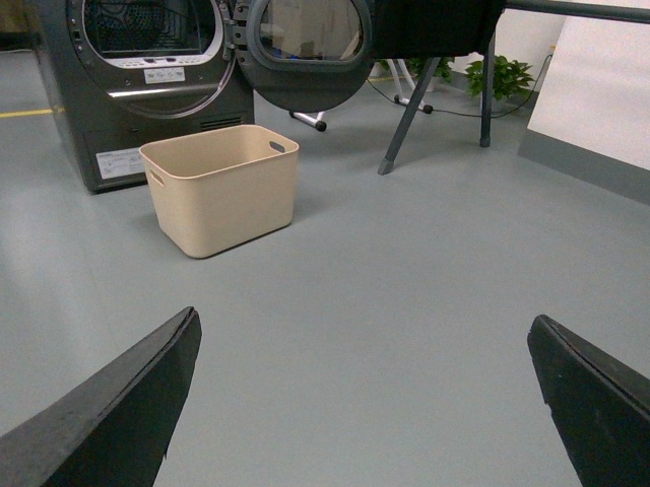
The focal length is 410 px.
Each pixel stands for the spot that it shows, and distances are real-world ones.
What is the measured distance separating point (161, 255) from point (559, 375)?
1.087 m

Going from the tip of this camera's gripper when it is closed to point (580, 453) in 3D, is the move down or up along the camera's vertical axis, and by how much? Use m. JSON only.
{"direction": "down", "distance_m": 0.023}

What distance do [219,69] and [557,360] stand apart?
138.5 cm

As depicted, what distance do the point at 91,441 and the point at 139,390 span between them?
13mm

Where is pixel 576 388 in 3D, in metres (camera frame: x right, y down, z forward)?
(0.052, 0.029, 0.083)

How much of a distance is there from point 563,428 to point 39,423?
0.101 metres

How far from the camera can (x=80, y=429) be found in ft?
0.201

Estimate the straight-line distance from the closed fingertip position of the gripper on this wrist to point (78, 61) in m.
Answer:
1.293

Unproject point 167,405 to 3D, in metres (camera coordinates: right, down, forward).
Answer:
(-0.033, 0.033, 0.085)

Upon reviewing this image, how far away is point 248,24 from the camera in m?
1.194

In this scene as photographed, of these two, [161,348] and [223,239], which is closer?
[161,348]

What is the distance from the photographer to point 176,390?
0.088 metres

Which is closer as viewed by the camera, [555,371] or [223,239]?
[555,371]

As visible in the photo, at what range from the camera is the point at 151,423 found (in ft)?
0.259

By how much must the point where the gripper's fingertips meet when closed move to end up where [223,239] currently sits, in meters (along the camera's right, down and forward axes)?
(-0.271, -0.043, 0.953)

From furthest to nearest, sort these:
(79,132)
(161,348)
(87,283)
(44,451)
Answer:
1. (79,132)
2. (87,283)
3. (161,348)
4. (44,451)

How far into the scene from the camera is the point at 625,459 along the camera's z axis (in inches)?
2.87

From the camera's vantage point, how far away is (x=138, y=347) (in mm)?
80

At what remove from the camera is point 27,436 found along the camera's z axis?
0.060 meters

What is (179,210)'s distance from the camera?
0.976 meters

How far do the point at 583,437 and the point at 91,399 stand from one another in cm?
9.4

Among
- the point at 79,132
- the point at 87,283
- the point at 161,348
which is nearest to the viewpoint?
the point at 161,348

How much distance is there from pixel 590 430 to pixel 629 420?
0.011 m

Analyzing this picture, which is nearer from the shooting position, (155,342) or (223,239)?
(155,342)

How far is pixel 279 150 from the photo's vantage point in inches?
47.61

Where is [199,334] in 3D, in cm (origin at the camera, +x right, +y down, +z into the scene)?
(-3.3, 2.2, 10.5)

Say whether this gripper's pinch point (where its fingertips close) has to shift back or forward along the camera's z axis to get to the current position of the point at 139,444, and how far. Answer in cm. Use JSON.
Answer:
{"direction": "back", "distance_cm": 2.7}
